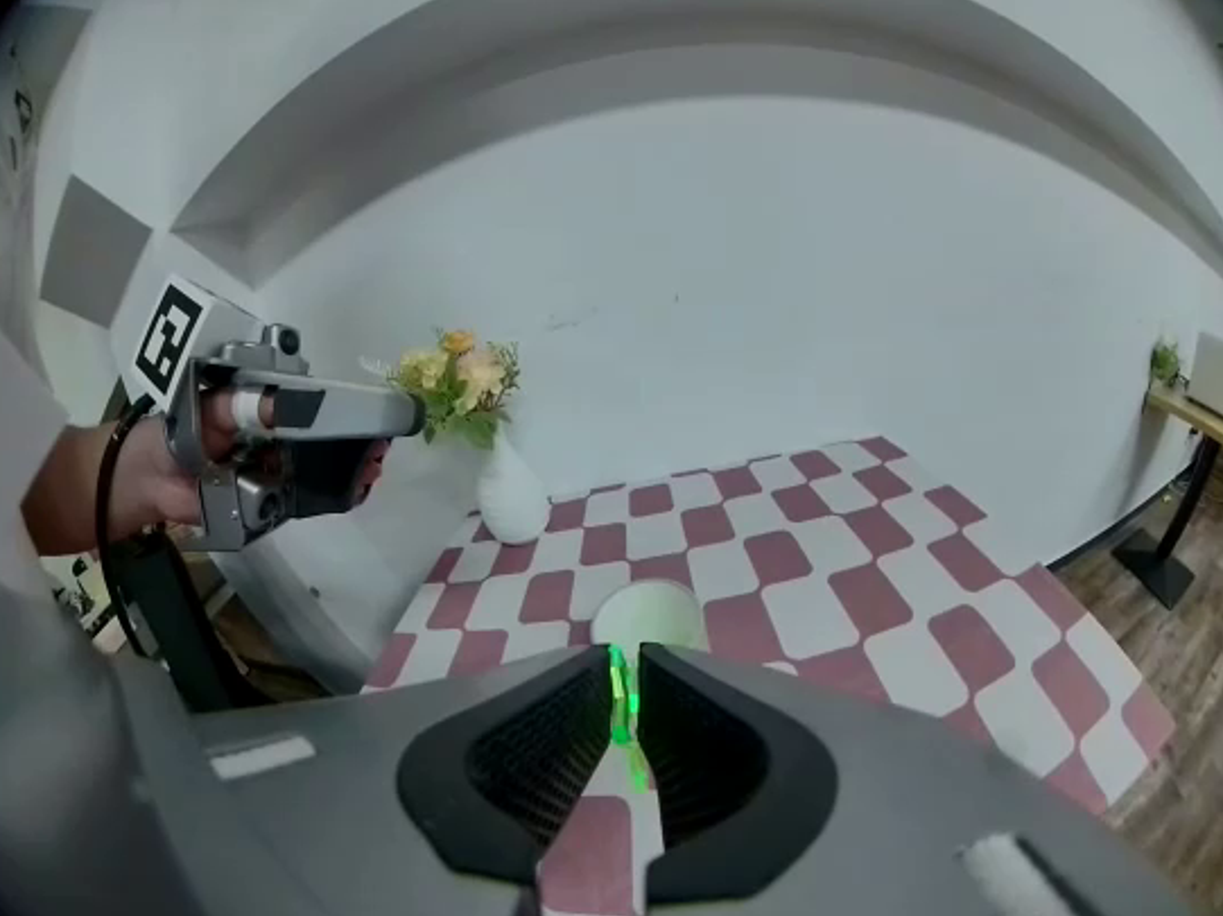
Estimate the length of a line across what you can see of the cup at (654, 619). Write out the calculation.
Actual span ≈ 11.8 cm
Edge pixels: (590, 636), (699, 608)
Span in pixels = √((699 − 590)² + (636 − 608)²) = 113 px
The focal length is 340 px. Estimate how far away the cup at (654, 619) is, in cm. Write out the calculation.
Distance = focal length × actual span / span in pixels = 340 × 11.8 / 113 = 35.5 cm
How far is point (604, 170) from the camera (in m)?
0.373
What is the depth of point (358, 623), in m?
0.601
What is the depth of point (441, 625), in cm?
38.9
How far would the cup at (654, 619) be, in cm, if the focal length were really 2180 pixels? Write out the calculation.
Distance = focal length × actual span / span in pixels = 2180 × 11.8 / 113 = 227.6 cm
